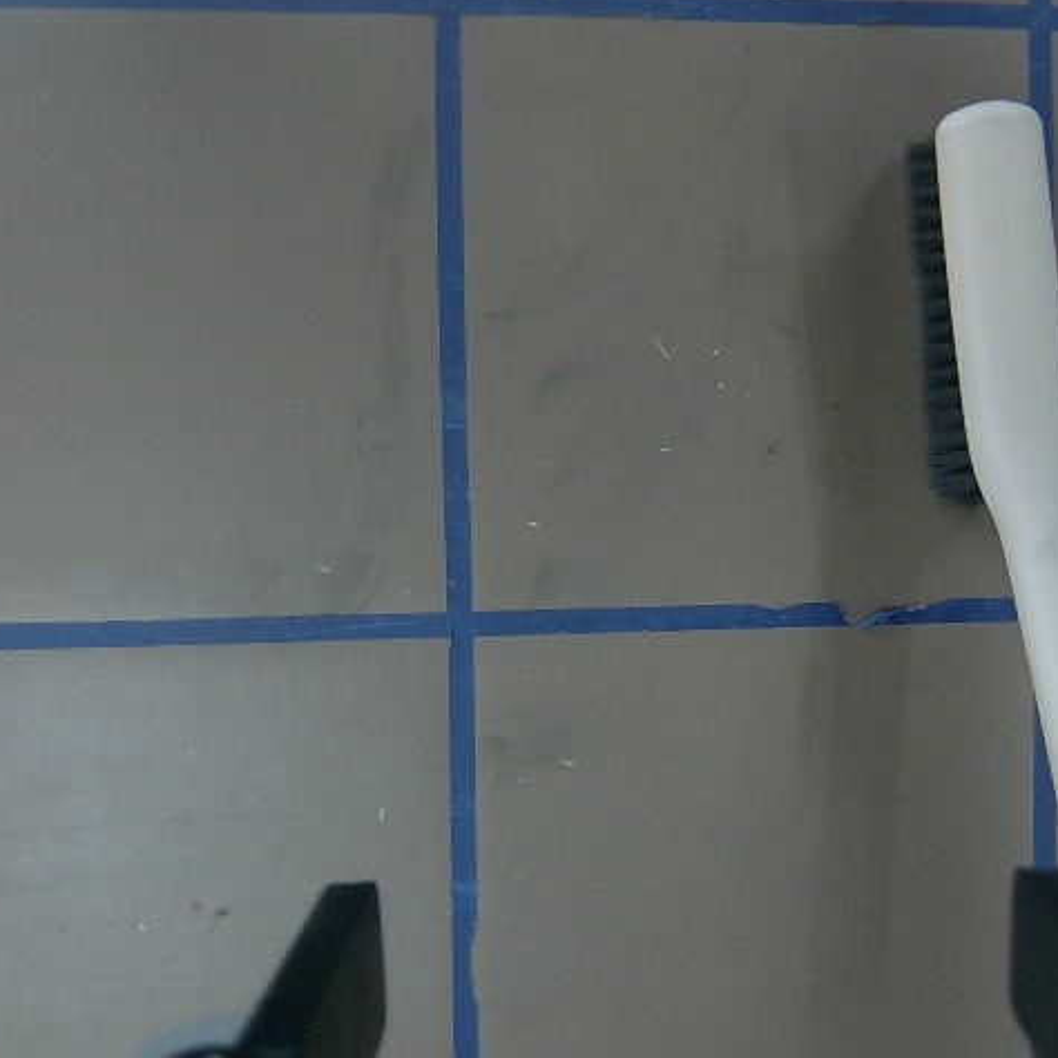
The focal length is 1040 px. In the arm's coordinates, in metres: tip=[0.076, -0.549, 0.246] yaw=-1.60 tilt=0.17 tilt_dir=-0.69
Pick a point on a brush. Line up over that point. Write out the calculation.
Brush: pixel (996, 364)
Spot straight below the gripper: (584, 692)
Offset right in the image ~ 0.144 m
Offset up in the image ~ 0.116 m
Image right, in the arm's axes = (cos(yaw), sin(yaw)) = (cos(-1.60), sin(-1.60)) = (-0.029, -1.000)
Image up, in the arm's axes = (-sin(yaw), cos(yaw)) = (1.000, -0.029)
Move = offset right * image right + offset up * image up = 0.144 * (-0.029, -1.000) + 0.116 * (1.000, -0.029) = (0.112, -0.147) m
Goal = tip + move = (0.076, -0.549) + (0.112, -0.147) = (0.188, -0.696) m
Distance to move = sqrt(0.112**2 + (-0.147)**2) = 0.185 m
Lined up before the move (within 0.02 m)? 0.185 >= 0.02, so no
